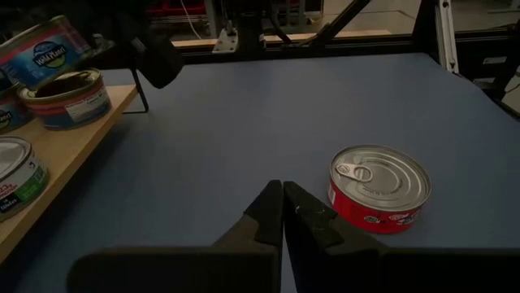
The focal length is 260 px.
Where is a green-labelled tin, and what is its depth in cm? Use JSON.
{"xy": [24, 174], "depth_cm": 21.1}
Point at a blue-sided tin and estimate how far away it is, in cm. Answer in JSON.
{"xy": [42, 54], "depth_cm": 25.2}
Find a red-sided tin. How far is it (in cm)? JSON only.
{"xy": [379, 188], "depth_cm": 23.1}
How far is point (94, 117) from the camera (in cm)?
31.4
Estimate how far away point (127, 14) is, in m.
0.213
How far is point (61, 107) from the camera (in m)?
0.286
